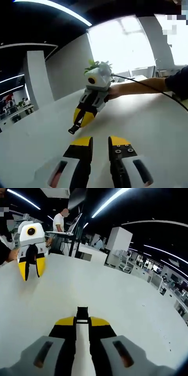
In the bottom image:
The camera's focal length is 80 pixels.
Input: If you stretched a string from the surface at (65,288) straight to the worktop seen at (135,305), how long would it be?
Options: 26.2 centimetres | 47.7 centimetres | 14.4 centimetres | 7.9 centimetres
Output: 26.2 centimetres
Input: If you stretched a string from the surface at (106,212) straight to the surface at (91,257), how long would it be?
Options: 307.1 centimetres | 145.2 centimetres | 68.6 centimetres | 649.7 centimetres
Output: 307.1 centimetres
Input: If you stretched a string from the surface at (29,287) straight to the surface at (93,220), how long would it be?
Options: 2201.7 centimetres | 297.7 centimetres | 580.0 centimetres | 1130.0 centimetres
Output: 580.0 centimetres
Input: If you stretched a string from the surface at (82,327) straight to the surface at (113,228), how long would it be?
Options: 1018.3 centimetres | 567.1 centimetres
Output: 567.1 centimetres
